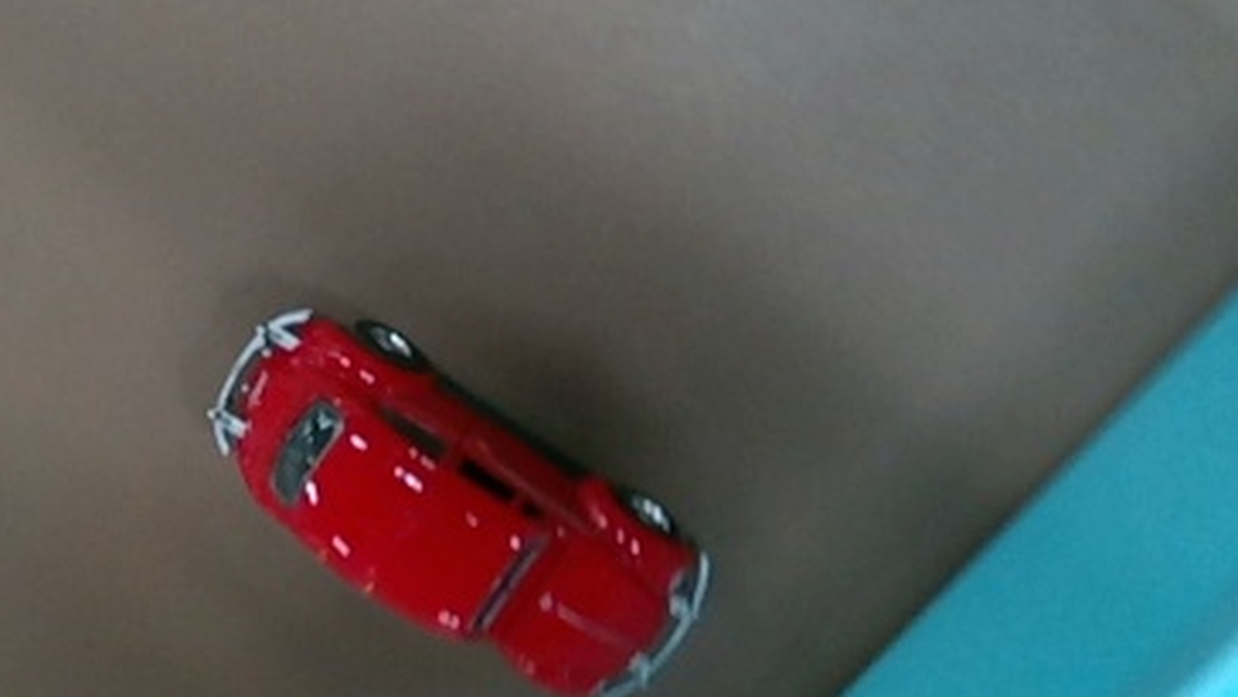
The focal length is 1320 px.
How far does the toy extend at its longest, in m? 0.111
The toy: how wide, in m? 0.045
Can you tell how far the toy is from the camera, in m? 0.259
